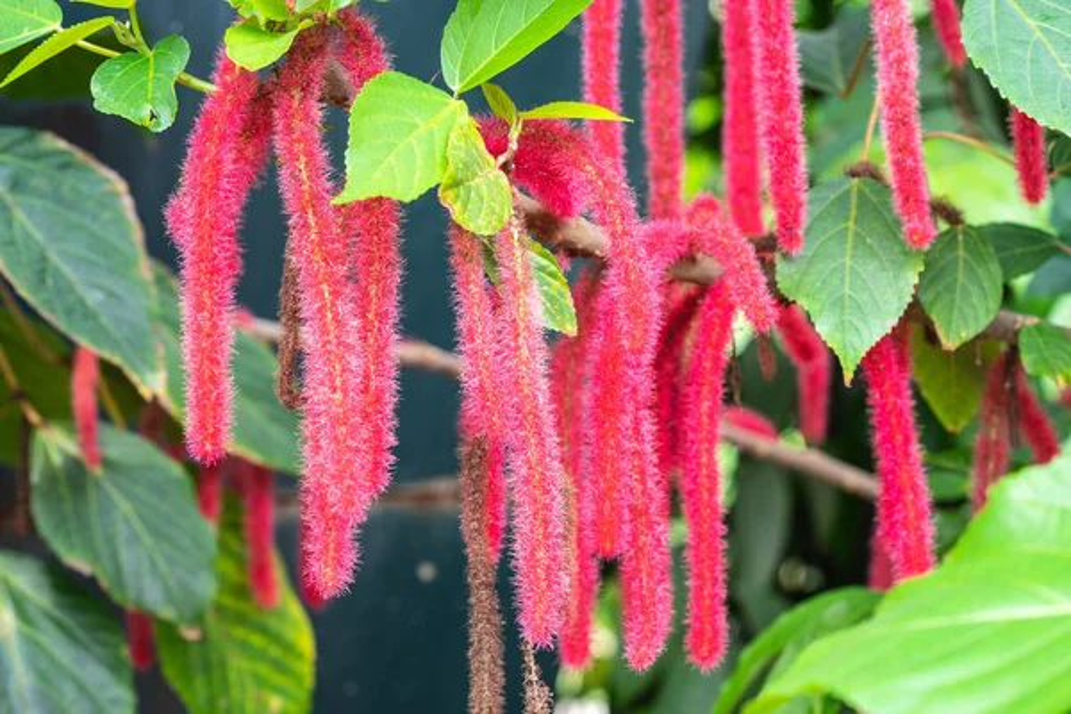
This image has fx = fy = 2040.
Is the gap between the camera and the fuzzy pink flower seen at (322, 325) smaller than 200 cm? yes
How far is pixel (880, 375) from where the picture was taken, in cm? about 141.2 cm
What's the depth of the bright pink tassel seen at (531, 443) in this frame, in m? about 1.105 m
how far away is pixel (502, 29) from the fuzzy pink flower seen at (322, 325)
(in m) about 0.216 m
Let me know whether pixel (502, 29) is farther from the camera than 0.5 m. yes
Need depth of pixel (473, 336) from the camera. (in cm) about 111.7 cm
